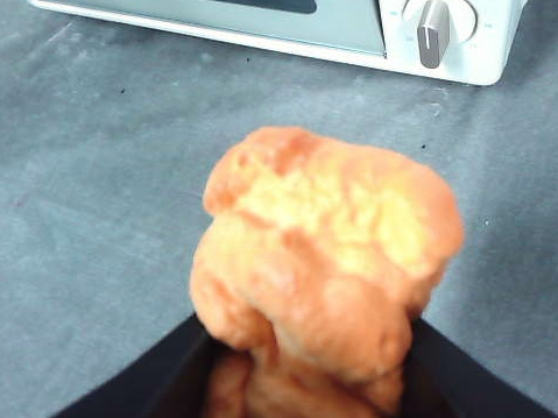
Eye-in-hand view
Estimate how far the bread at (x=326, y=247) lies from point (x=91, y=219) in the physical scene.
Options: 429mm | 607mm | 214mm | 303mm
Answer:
303mm
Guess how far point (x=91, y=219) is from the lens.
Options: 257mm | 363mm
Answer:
363mm
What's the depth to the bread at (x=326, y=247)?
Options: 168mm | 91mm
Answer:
91mm
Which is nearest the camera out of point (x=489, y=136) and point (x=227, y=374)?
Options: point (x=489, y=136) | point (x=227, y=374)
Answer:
point (x=227, y=374)
